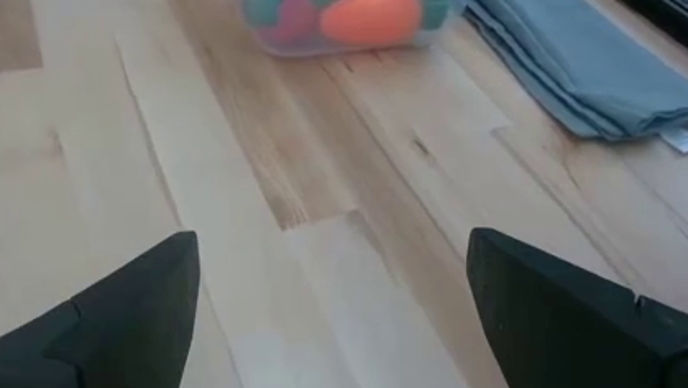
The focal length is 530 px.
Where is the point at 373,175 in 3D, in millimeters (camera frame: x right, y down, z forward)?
(15, -11, 295)

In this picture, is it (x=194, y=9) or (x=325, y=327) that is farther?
(x=194, y=9)

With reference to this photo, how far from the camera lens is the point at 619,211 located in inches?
12.79

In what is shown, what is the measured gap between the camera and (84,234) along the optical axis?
0.753 feet

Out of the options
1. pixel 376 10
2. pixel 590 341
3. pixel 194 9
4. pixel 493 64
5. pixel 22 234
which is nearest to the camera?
pixel 590 341

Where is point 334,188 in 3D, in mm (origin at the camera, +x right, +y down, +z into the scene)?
(-6, -3, 283)

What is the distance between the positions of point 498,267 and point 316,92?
246mm

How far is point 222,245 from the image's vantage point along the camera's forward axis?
0.802 ft

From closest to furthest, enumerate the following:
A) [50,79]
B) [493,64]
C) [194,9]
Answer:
[50,79]
[194,9]
[493,64]

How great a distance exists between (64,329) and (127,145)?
0.726 feet

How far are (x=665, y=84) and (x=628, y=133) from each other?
0.236 ft

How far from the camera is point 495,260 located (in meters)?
0.10

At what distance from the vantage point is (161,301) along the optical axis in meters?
0.08

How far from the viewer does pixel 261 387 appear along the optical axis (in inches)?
8.30

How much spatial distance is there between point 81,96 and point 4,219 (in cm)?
8.6

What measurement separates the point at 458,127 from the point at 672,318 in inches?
10.74

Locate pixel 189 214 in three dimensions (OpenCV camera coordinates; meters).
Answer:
(-0.074, 0.010, 0.251)

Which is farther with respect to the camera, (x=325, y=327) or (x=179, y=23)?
(x=179, y=23)

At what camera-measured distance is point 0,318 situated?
0.652ft

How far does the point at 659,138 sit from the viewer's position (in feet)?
1.25

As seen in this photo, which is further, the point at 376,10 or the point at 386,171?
the point at 376,10

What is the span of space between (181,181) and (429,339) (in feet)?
0.45

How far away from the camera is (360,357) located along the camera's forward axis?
229mm
